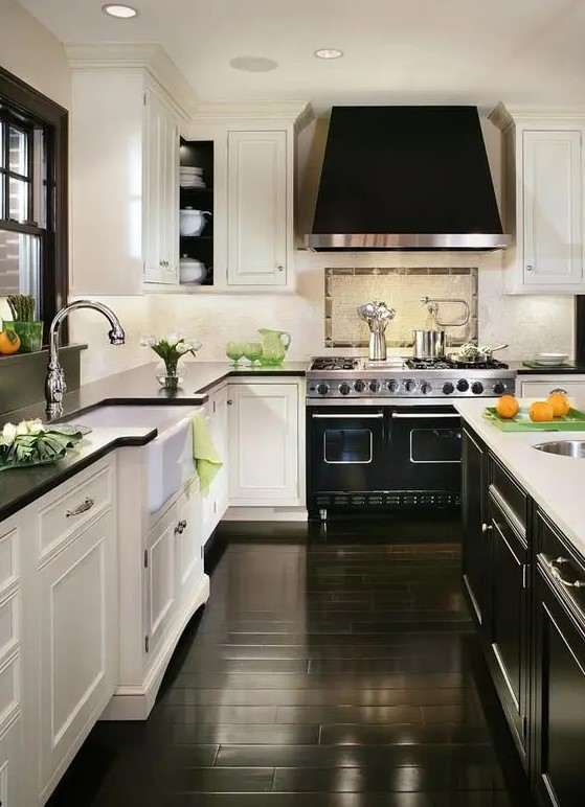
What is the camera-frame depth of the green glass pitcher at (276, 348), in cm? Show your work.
Edges: (273, 330), (273, 366)
Actual size parallel to the image plane ≈ 23.1 cm
Size in pixels = 366 − 330 = 36 px
Focal length ≈ 870 px
Distance = focal length × actual size ÷ size in pixels = 870 × 23.1 ÷ 36 = 558.2 cm
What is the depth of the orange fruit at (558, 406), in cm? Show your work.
Edges: (558, 392), (558, 417)
Actual size parallel to the image plane ≈ 9.2 cm
Size in pixels = 417 − 392 = 25 px
Distance = focal length × actual size ÷ size in pixels = 870 × 9.2 ÷ 25 = 320.2 cm
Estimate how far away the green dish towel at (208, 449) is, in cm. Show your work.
Edges: (192, 416), (208, 491)
Actual size parallel to the image plane ≈ 32.1 cm
Size in pixels = √((208 − 192)² + (491 − 416)²) = 77 px
Distance = focal length × actual size ÷ size in pixels = 870 × 32.1 ÷ 77 = 362.7 cm
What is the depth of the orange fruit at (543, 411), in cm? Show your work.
Edges: (528, 412), (554, 412)
Actual size parallel to the image plane ≈ 8.8 cm
Size in pixels = 554 − 528 = 26 px
Distance = focal length × actual size ÷ size in pixels = 870 × 8.8 ÷ 26 = 294.5 cm
